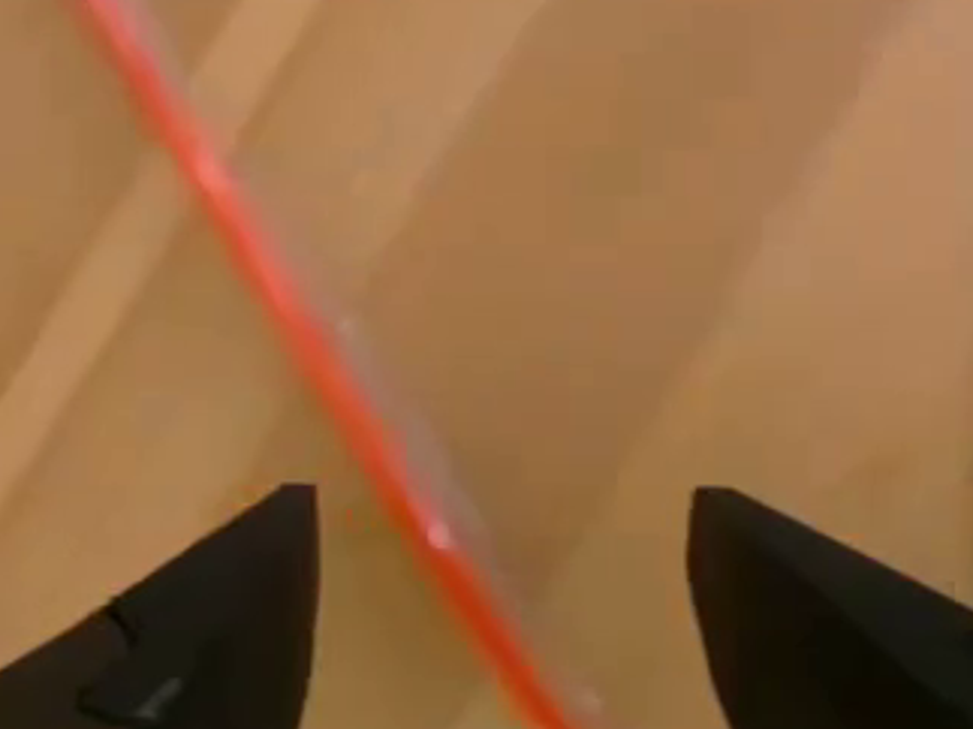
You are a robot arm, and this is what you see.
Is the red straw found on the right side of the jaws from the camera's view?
no
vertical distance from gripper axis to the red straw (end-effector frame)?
Looks like 4mm up.
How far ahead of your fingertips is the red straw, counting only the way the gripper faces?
Still 58mm.
